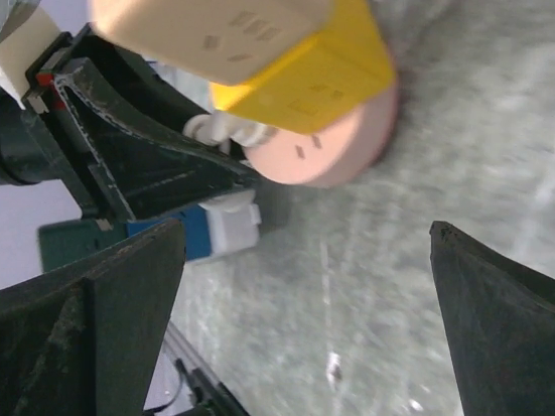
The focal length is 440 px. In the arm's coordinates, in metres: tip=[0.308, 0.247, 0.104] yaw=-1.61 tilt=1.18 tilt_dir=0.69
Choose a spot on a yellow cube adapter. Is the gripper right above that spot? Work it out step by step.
Yellow cube adapter: at (334, 70)
Going straight down, the gripper lands at: (482, 203)
Error right in the picture ≈ -0.022 m
Error up in the picture ≈ 0.056 m
Picture right, in the arm's axes = (cos(yaw), sin(yaw)) = (cos(-1.61), sin(-1.61)) = (-0.039, -0.999)
Picture up, in the arm's axes = (-sin(yaw), cos(yaw)) = (0.999, -0.039)
Move = error right · picture right + error up · picture up = -0.022 · (-0.039, -0.999) + 0.056 · (0.999, -0.039) = (0.057, 0.020) m
Goal = tip + move = (0.308, 0.247) + (0.057, 0.020) = (0.365, 0.267) m
Length of the move = √(0.057² + 0.020²) = 0.060 m
Lined up (within 0.02 m)? 0.060 ≥ 0.02, so no
